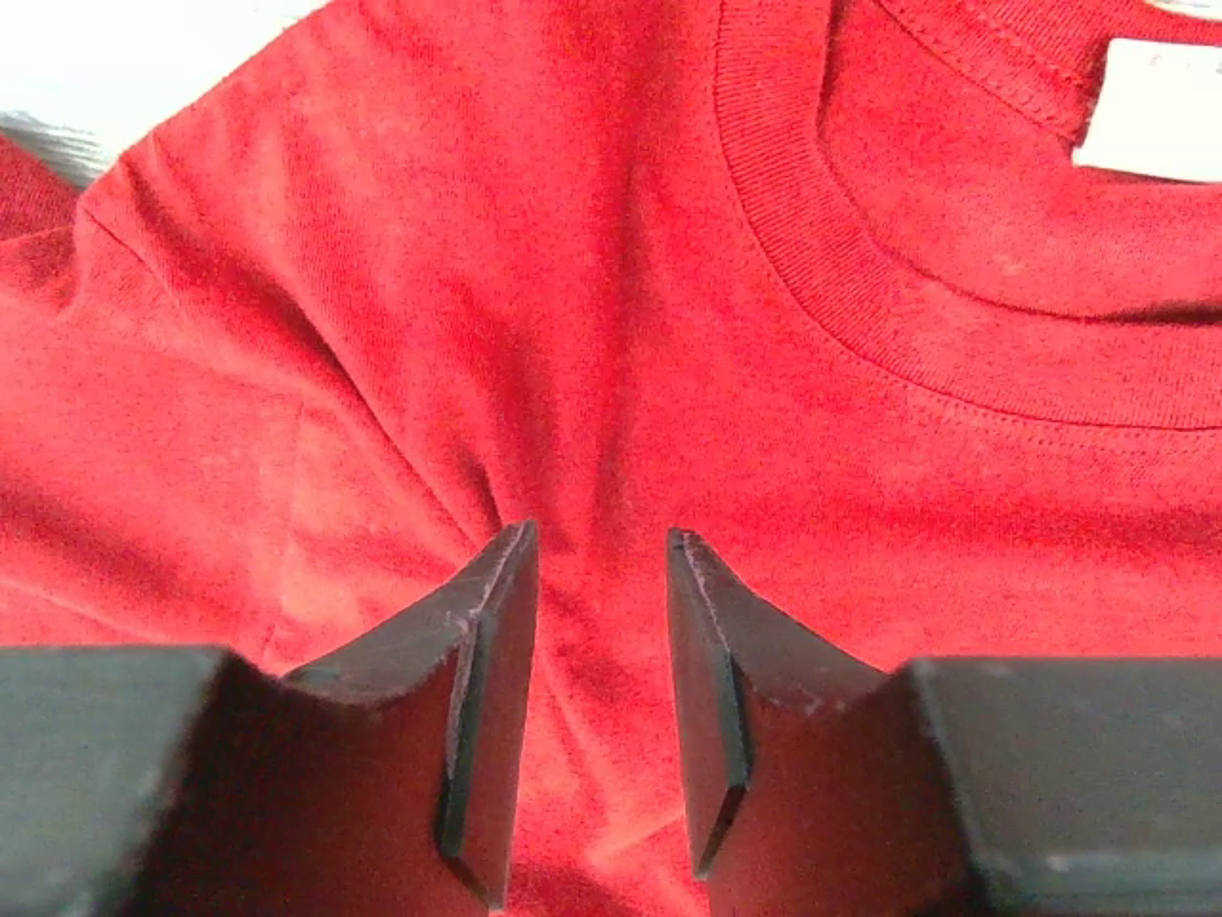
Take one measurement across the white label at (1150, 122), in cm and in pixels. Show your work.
Actual size ≈ 2.1 cm
Edge pixels: (1146, 175), (1158, 42)
Size in the image = √((1158 − 1146)² + (175 − 42)²) = 134 px
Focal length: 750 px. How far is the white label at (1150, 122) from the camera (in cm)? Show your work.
Depth = focal length × actual size / size in the image = 750 × 2.1 / 134 = 11.8 cm
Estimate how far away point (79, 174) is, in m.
0.166
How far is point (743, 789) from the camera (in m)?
0.065
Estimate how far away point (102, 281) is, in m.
0.151
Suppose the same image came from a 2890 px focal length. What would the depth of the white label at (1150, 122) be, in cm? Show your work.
Depth = focal length × actual size / size in the image = 2890 × 2.1 / 134 = 45.3 cm
